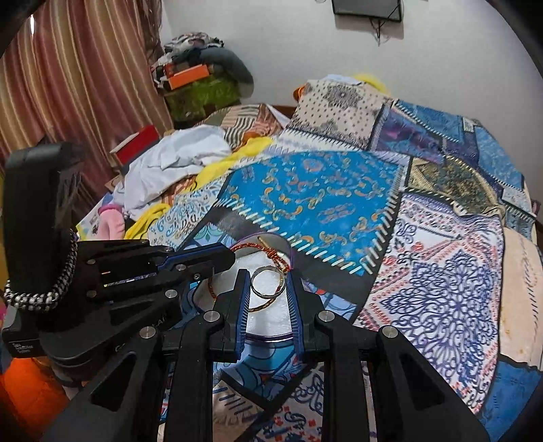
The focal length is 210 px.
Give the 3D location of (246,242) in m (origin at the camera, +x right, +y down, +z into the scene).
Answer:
(-0.017, 0.017, 0.197)

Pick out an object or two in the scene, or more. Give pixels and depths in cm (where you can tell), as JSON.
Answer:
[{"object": "rumpled white cloth", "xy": [176, 160], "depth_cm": 64.2}, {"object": "braided bracelet", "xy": [258, 247]}]

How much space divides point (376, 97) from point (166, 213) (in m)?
0.598

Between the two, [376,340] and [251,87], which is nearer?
[376,340]

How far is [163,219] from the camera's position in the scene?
313 mm

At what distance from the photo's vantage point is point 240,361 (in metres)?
0.147

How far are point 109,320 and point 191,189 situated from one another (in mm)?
385

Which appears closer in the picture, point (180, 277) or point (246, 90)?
point (180, 277)

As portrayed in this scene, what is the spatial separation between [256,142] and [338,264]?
1.374 ft

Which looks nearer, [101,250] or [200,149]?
[101,250]

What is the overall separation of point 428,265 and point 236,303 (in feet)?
0.603

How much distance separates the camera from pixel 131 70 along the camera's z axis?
3.474 feet

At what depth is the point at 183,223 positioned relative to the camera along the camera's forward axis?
0.298 m

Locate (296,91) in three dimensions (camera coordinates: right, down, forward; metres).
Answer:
(0.110, -0.452, 0.604)

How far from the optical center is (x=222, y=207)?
0.262 m

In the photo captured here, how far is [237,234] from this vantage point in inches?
9.25

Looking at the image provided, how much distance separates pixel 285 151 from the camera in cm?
48.2

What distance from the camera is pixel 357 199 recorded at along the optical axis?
0.782ft
